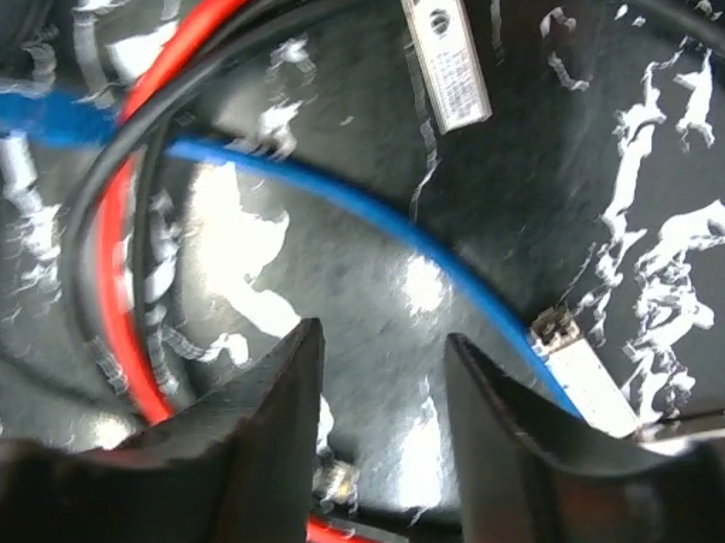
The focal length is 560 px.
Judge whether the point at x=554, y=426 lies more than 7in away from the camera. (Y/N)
N

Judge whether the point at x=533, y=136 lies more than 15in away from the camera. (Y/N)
N

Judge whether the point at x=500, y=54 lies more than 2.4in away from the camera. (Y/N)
Y

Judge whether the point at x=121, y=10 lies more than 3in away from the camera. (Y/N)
Y

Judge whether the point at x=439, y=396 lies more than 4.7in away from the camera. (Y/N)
Y

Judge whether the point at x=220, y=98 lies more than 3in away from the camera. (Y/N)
Y

